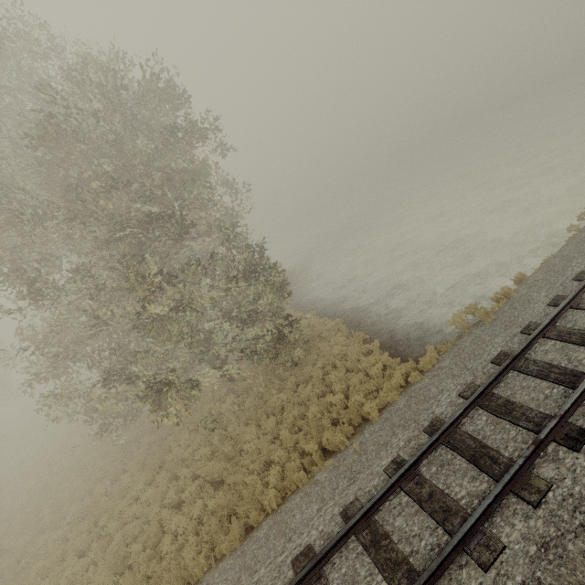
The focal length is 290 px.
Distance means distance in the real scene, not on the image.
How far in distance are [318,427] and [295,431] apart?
126 cm

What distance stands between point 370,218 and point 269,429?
98.4 feet

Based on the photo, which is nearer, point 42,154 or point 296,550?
point 296,550

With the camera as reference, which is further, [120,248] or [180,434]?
[180,434]

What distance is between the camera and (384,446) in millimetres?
7758

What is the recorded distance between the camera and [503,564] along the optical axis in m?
4.74

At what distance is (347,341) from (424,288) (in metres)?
5.14

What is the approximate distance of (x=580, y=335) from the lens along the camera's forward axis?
7.44 m

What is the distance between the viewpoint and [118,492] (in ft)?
41.1

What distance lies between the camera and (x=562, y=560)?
4.55 metres

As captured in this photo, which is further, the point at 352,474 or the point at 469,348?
the point at 469,348

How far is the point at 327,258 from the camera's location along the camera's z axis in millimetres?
29297

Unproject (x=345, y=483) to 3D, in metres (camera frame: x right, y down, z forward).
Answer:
(1.34, 4.84, 7.43)

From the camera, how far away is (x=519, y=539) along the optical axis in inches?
192

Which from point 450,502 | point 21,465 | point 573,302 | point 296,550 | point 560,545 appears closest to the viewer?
point 560,545

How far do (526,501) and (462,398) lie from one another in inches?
104

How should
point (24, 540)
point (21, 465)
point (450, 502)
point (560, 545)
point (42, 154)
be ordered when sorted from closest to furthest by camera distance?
point (560, 545)
point (450, 502)
point (42, 154)
point (24, 540)
point (21, 465)

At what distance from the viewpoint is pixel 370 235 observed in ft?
94.8

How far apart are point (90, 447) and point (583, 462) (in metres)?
22.3

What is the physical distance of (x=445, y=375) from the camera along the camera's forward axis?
8758mm

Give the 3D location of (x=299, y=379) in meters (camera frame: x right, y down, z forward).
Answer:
(0.31, 3.90, 13.05)

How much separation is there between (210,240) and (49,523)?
13.8 meters
